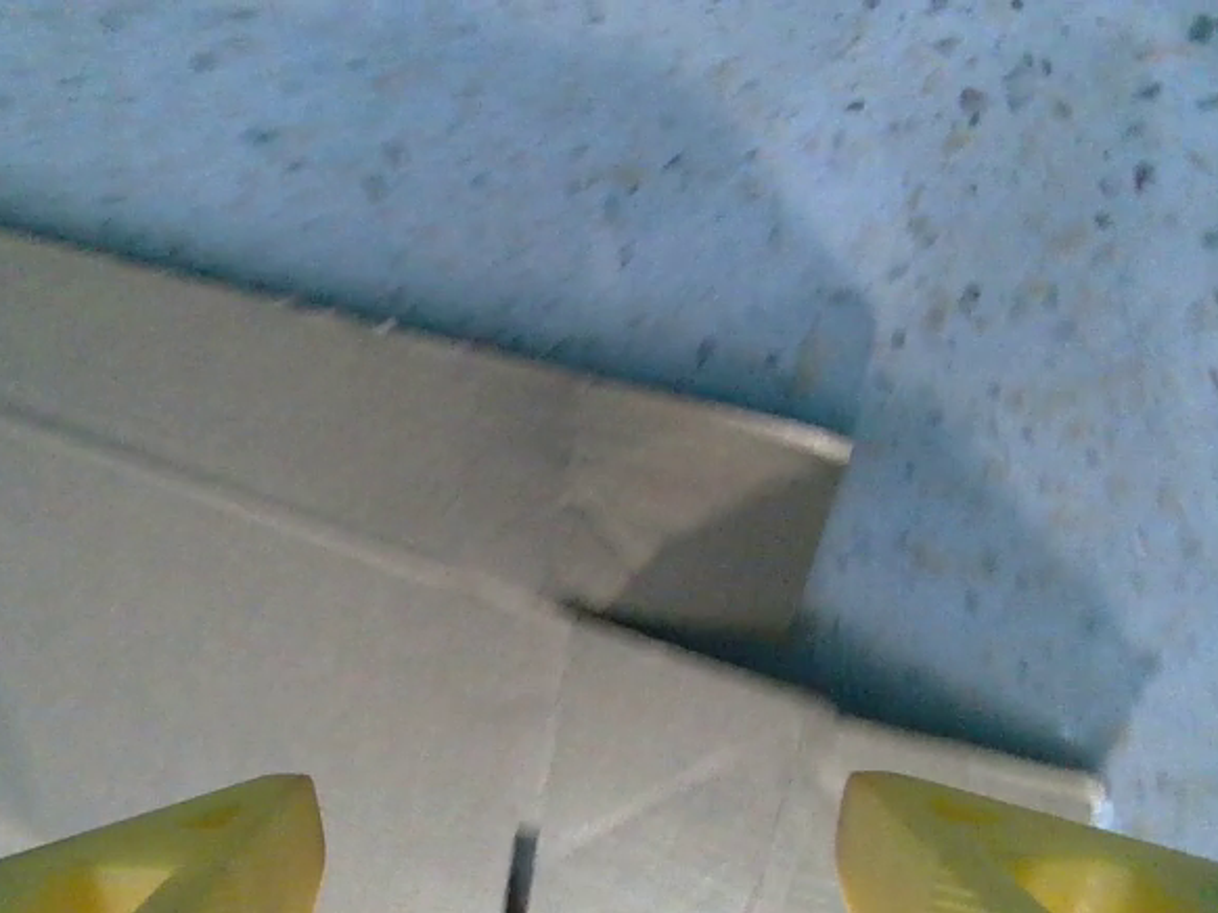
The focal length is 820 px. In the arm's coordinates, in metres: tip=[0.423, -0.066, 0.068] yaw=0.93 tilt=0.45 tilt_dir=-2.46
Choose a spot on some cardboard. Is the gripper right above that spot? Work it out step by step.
Cardboard: pixel (220, 535)
Spot straight below the gripper: (707, 619)
Error right in the picture ≈ -0.112 m
Error up in the picture ≈ -0.002 m
Picture right, in the arm's axes = (cos(yaw), sin(yaw)) = (cos(0.93), sin(0.93)) = (0.598, 0.802)
Picture up, in the arm's axes = (-sin(yaw), cos(yaw)) = (-0.802, 0.598)
Move = error right × picture right + error up × picture up = -0.112 × (0.598, 0.802) + (-0.002) × (-0.802, 0.598) = (-0.065, -0.091) m
Target = tip + move = (0.423, -0.066) + (-0.065, -0.091) = (0.358, -0.157) m
Length of the move = √((-0.065)² + (-0.091)²) = 0.112 m
Lined up (within 0.02 m)? 0.112 ≥ 0.02, so no
